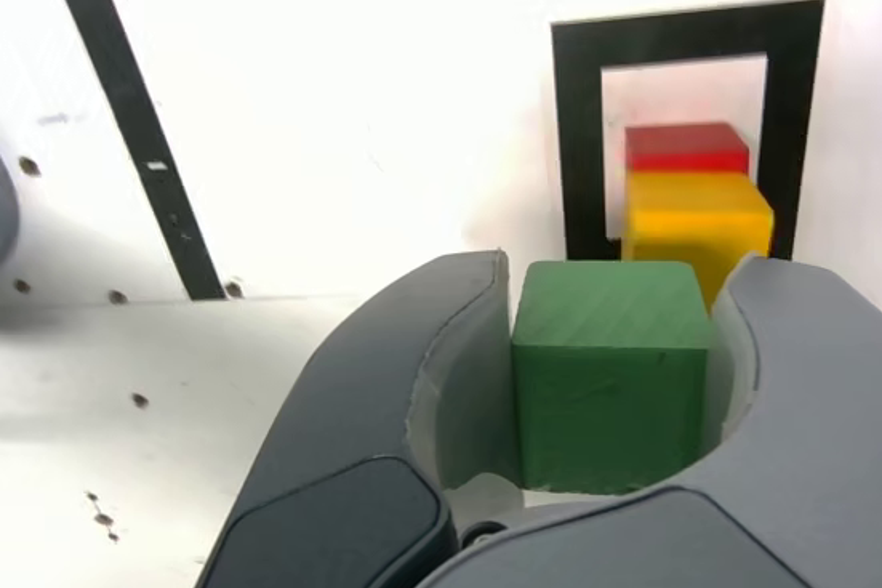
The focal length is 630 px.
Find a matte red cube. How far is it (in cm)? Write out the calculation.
Location: (709, 146)
Endpoints: (626, 145), (746, 148)
Apparent size = √((746 - 626)² + (148 - 145)²) = 120 px
Real size ≈ 4.1 cm
Distance = focal length × real size / apparent size = 630 × 4.1 / 120 = 21.5 cm
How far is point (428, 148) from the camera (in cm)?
26.1
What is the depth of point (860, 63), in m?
0.229
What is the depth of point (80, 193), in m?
0.287
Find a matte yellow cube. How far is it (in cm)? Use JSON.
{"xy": [701, 218], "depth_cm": 17.9}
